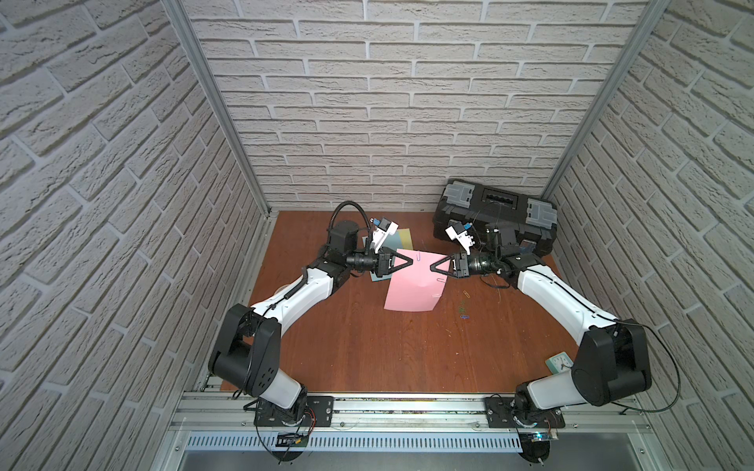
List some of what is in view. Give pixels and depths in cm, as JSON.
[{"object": "aluminium front rail frame", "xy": [456, 413], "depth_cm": 76.8}]
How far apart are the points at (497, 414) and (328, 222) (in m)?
0.66
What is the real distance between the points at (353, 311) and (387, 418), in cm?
32.1
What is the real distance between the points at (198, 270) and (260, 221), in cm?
45.0
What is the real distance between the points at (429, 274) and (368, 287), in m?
0.29
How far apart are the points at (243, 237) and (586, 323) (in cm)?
109.9
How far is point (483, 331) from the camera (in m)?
0.91
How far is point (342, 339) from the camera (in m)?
0.88
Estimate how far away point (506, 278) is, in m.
0.63
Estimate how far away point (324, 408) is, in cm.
75.8
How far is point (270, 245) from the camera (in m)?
1.12
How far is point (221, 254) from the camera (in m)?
0.94
